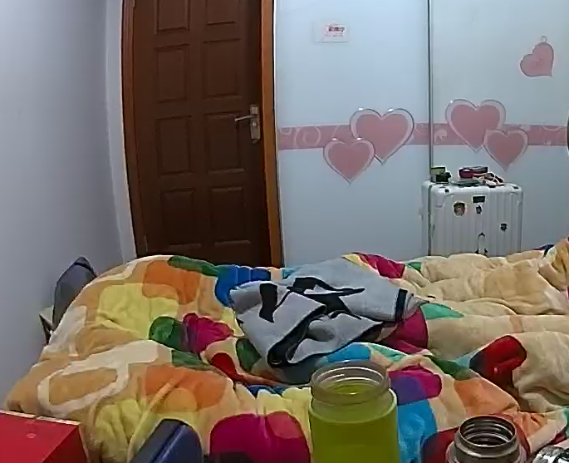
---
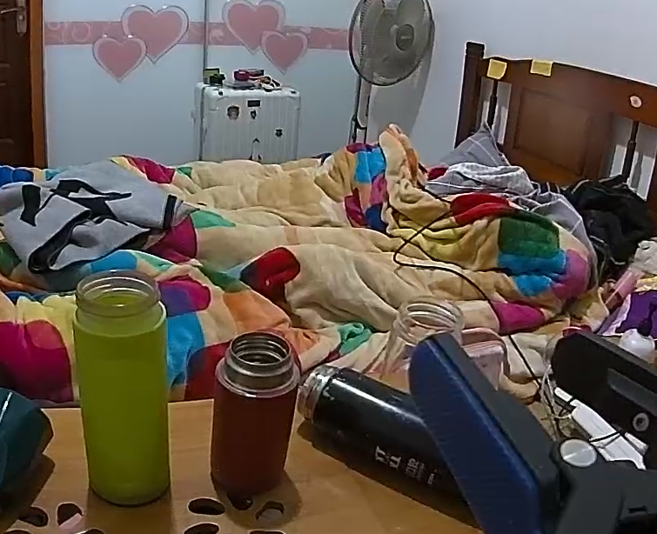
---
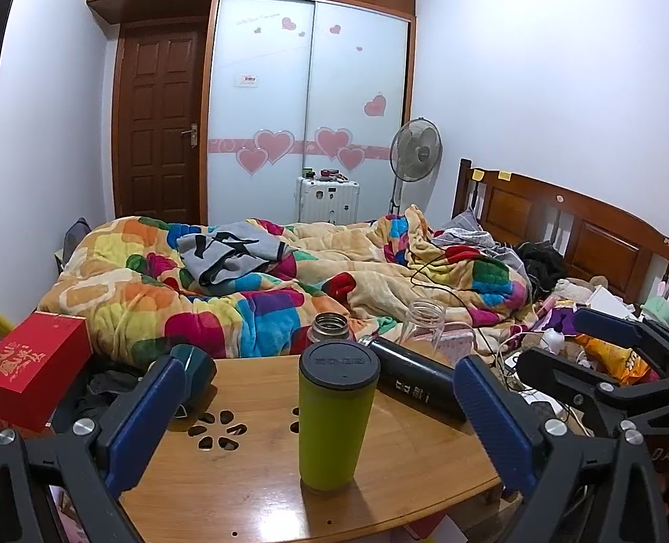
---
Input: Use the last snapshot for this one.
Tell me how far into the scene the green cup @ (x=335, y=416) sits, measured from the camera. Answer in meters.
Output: roughly 0.24 m
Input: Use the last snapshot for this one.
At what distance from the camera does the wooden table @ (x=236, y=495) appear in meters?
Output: roughly 0.28 m
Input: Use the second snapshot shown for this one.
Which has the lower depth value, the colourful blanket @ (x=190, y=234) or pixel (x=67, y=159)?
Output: the colourful blanket @ (x=190, y=234)
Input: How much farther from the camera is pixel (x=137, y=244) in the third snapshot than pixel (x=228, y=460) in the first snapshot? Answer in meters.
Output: 0.38 m
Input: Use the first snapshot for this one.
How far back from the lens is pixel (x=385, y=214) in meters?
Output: roughly 2.34 m
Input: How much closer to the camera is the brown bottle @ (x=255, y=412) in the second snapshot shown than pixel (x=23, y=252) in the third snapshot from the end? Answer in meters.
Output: 1.54 m
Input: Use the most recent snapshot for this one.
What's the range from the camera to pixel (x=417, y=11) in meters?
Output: roughly 1.96 m
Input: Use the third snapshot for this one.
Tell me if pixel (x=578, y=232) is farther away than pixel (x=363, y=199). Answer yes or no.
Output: no
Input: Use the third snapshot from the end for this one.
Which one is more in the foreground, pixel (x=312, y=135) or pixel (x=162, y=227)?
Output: pixel (x=312, y=135)
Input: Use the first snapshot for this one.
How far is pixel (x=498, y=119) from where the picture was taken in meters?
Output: roughly 2.21 m
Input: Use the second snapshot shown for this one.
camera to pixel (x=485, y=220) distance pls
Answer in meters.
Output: roughly 0.98 m
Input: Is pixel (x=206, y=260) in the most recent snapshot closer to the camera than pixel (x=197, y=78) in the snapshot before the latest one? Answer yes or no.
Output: yes
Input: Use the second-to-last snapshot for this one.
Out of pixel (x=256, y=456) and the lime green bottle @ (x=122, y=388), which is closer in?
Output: the lime green bottle @ (x=122, y=388)
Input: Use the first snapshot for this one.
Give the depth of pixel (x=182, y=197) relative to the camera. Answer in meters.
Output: roughly 2.99 m
